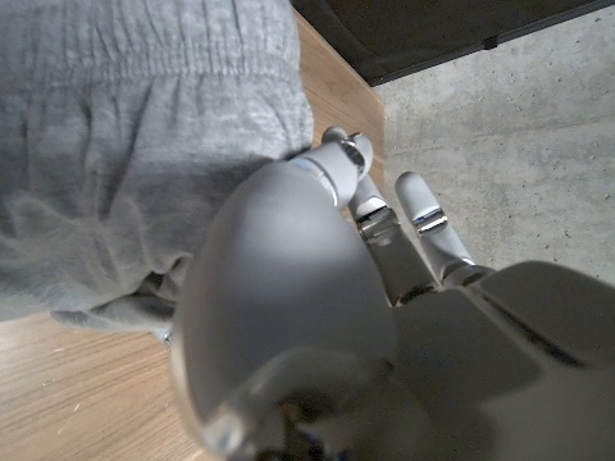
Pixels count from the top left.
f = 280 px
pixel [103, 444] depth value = 24.6 cm
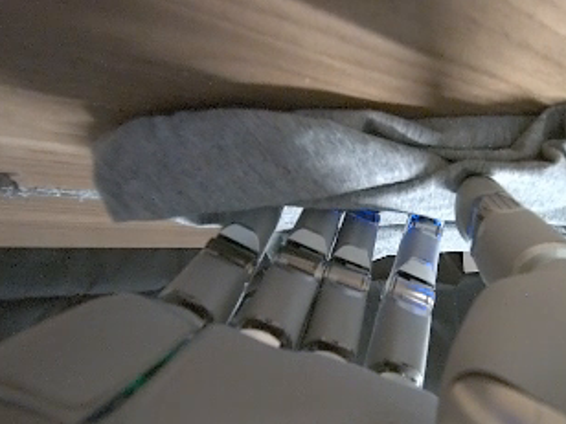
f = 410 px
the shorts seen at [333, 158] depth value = 11.0 cm
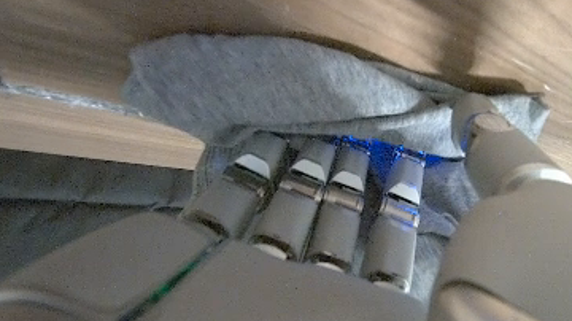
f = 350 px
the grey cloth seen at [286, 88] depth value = 10.7 cm
